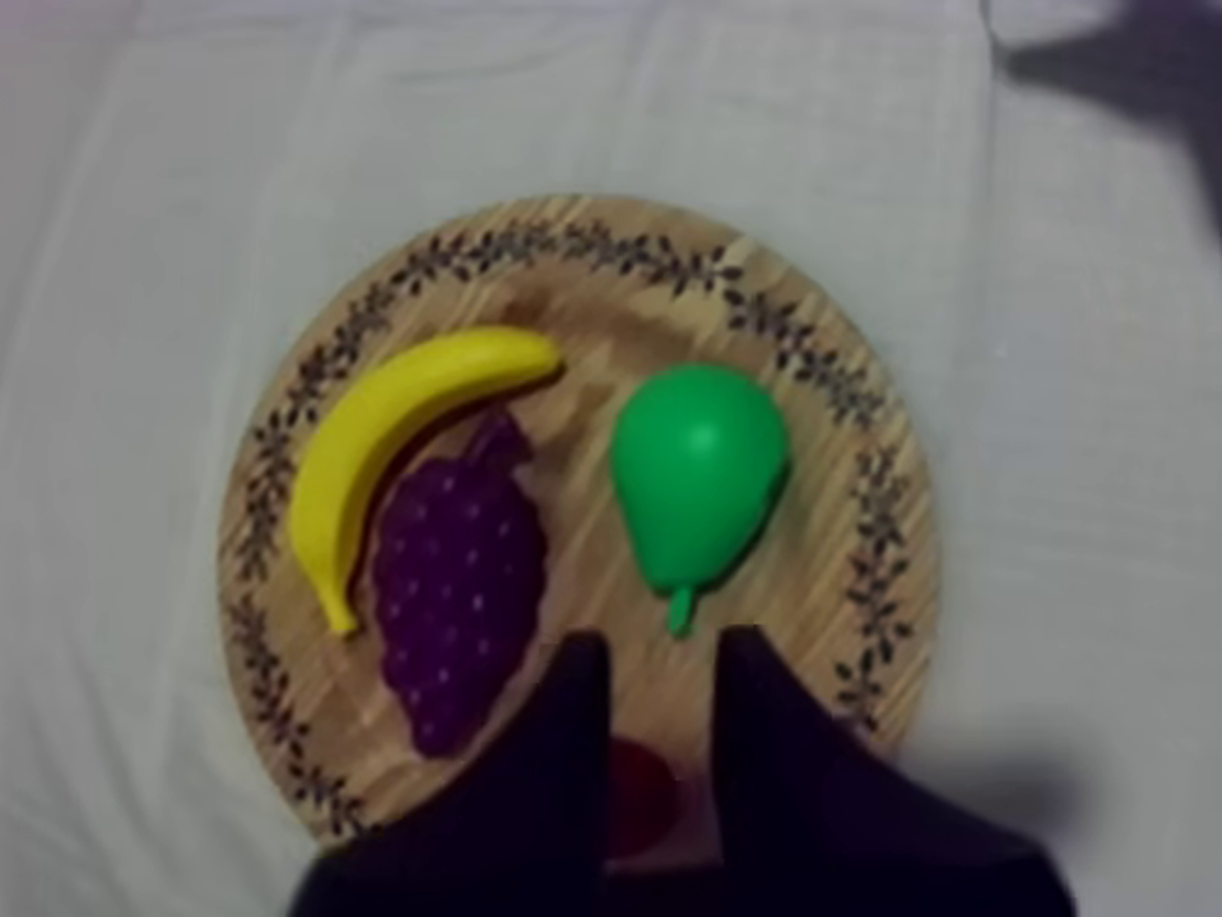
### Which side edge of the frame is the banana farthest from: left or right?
right

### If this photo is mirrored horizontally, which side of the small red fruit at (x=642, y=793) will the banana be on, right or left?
right

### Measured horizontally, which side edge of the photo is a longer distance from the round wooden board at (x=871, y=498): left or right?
left

